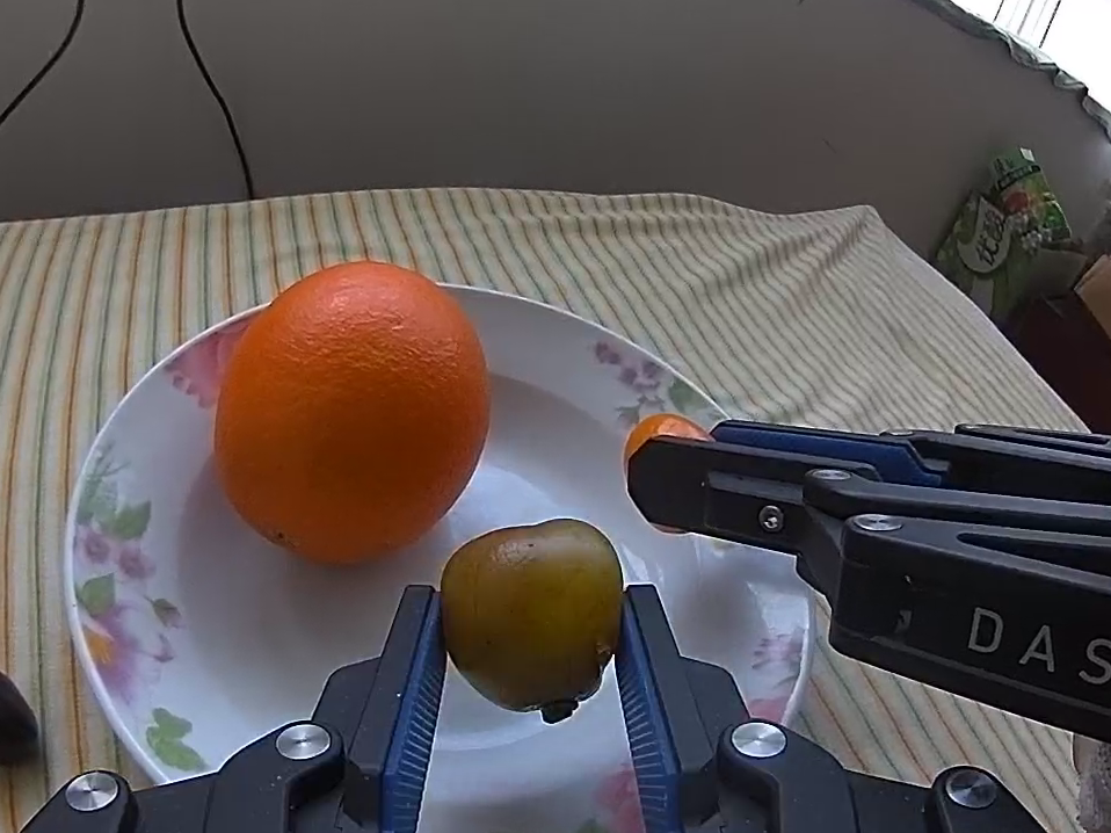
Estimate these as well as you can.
### Dragging the big orange at (355, 382) to the right in the image: away from the centre or toward the centre?
toward the centre

### Suppose the gripper picks items starting from the bottom of the frame and working up. Which of the greenish-brown fruit at (529, 596) or the big orange at (355, 382) does it pick second?
the big orange

### In a list sorted by decreasing x-coordinate, would an object exactly at the image centre come before or after the big orange at (355, 382)?
before

